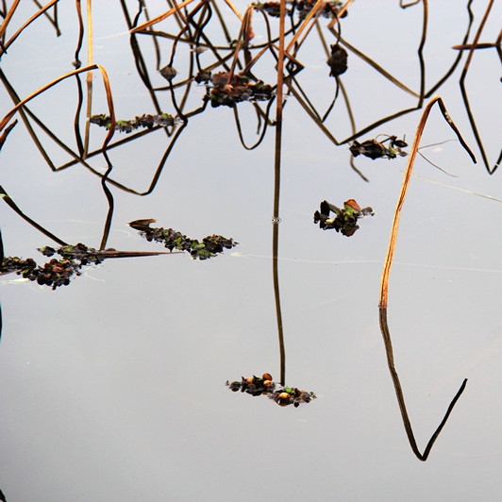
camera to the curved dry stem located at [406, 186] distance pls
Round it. 1.4m.
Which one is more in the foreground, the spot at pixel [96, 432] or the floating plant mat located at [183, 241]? The spot at pixel [96, 432].
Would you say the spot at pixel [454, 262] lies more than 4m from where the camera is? No.
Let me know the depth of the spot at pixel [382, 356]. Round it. 1.3m.
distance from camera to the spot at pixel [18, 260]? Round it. 1.5m.
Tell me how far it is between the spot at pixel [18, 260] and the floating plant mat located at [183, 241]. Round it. 0.2m.
